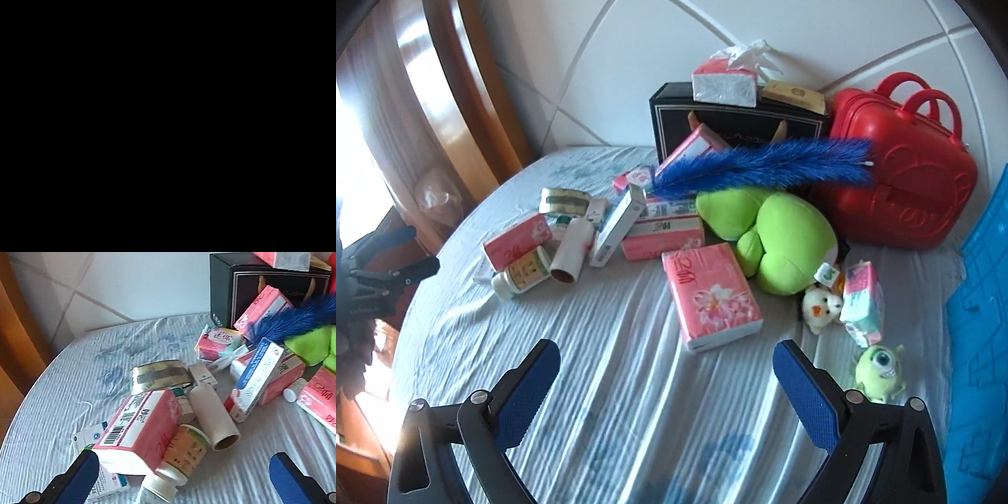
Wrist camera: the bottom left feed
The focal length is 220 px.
the paper roll at 214,418 breadth	0.05 m
the paper roll at 214,418 measured length	0.11 m
